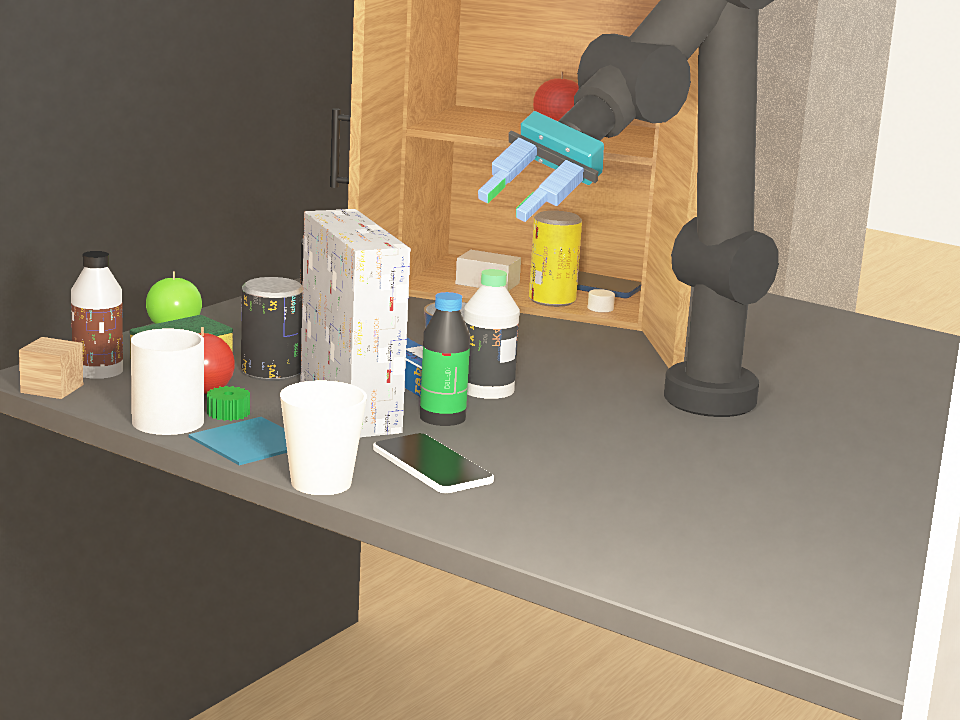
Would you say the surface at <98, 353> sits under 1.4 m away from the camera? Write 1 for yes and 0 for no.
0

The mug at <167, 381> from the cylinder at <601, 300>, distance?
As the crow flies, the mug at <167, 381> to the cylinder at <601, 300> is 0.71 m.

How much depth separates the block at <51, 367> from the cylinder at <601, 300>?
With the block at <51, 367> set to zero depth, the cylinder at <601, 300> sits at 0.40 m.

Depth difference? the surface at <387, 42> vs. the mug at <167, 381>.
The front-to-back separation from the mug at <167, 381> back to the surface at <387, 42> is 0.37 m.

